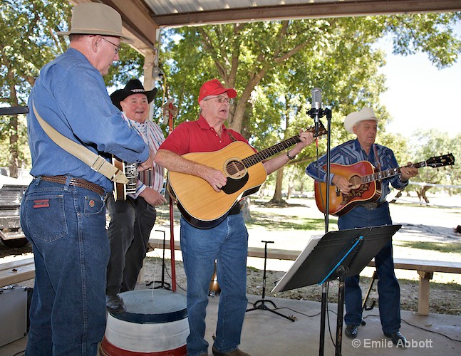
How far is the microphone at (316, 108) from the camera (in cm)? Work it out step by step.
Opposite edges: (317, 87), (317, 125)
Actual size parallel to the image plane ≈ 24.7 cm
Apparent size = 125 - 87 = 38 px
Focal length ≈ 410 px
Distance from the camera = focal length * actual size / apparent size = 410 * 24.7 / 38 = 266.5 cm
